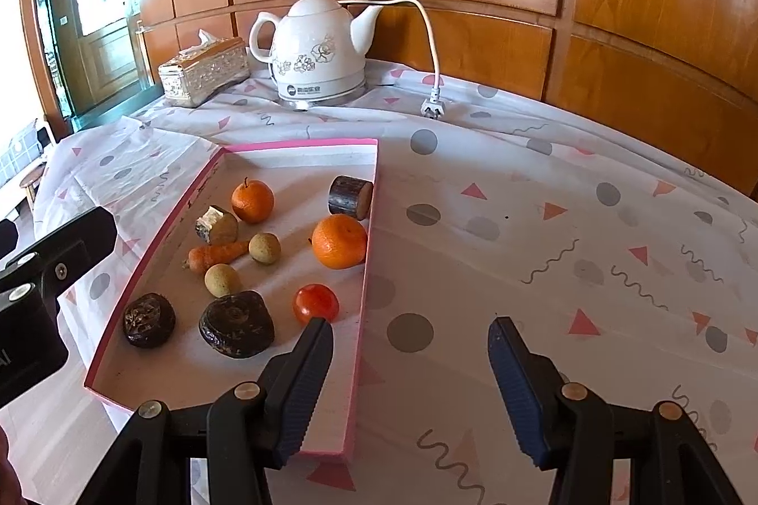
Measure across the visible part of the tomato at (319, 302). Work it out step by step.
Physical size ≈ 3.0 cm
Edges: (292, 306), (338, 300)
Apparent size = √((338 − 292)² + (306 − 300)²) = 46 px
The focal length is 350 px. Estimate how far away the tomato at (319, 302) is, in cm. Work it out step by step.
Depth = focal length × physical size ÷ apparent size = 350 × 3.0 ÷ 46 = 22.8 cm
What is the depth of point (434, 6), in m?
0.469
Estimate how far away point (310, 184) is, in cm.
34.1
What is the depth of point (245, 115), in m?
0.471
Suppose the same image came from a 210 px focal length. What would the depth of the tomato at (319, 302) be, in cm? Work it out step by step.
Depth = focal length × physical size ÷ apparent size = 210 × 3.0 ÷ 46 = 13.7 cm
